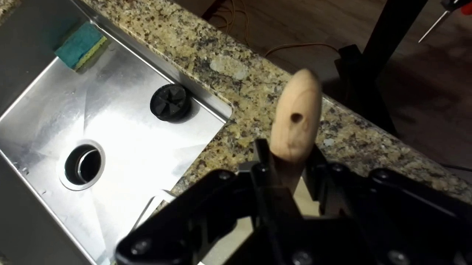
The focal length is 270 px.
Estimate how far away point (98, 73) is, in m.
0.649
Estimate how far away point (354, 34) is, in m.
1.275
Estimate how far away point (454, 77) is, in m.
1.156
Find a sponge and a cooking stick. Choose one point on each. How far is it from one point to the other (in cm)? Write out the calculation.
Sponge: pixel (79, 46), depth ≈ 64.8 cm
Cooking stick: pixel (296, 99), depth ≈ 14.5 cm
Offset across the image ≈ 45.2 cm
Depth offset = 64.8 - 14.5 = 50.3 cm
Straight-line distance = √(offset across the image² + depth offset²) = √(45.2² + 50.3²) = 67.6 cm
